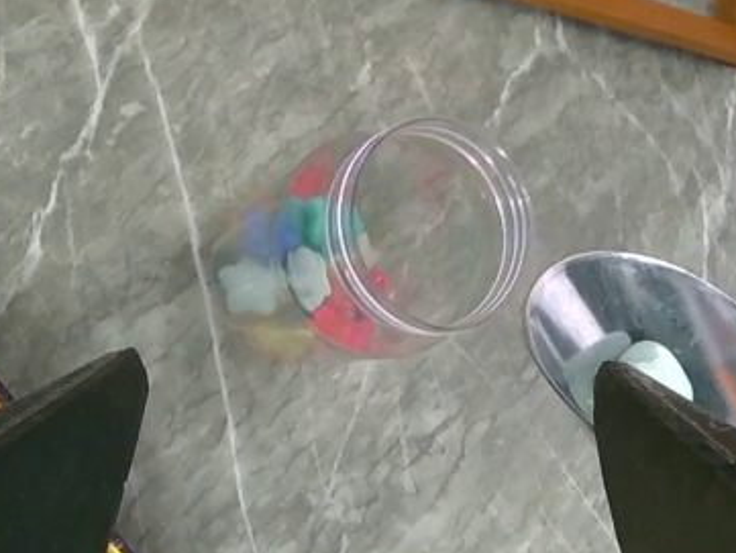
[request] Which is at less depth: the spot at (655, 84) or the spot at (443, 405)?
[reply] spot at (443, 405)
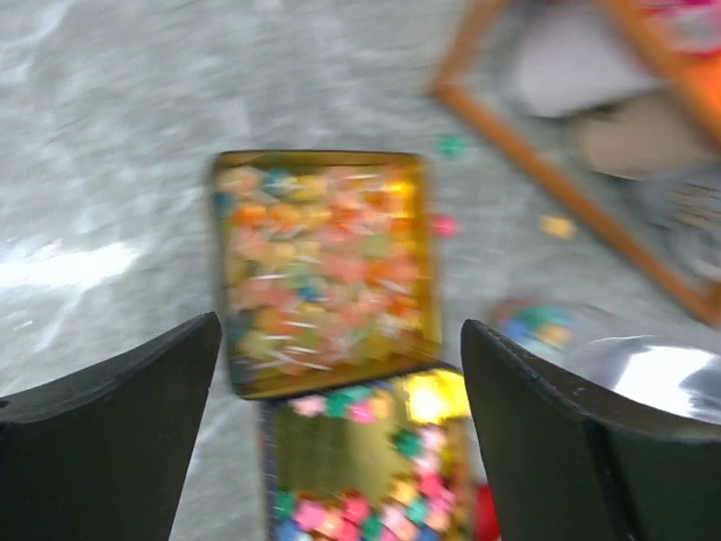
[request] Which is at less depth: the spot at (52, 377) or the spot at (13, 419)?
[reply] spot at (13, 419)
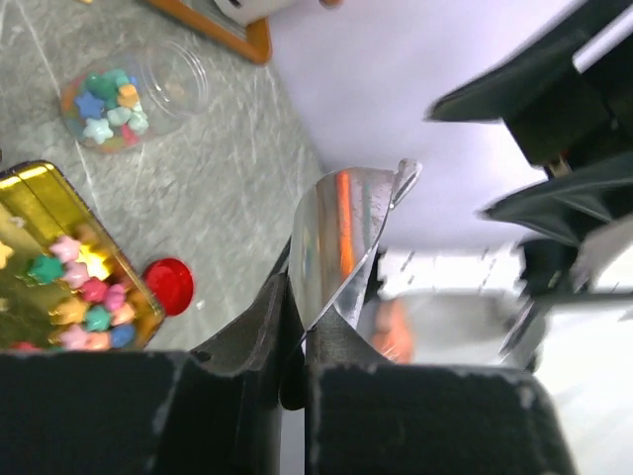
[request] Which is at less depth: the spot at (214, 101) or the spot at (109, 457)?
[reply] spot at (109, 457)
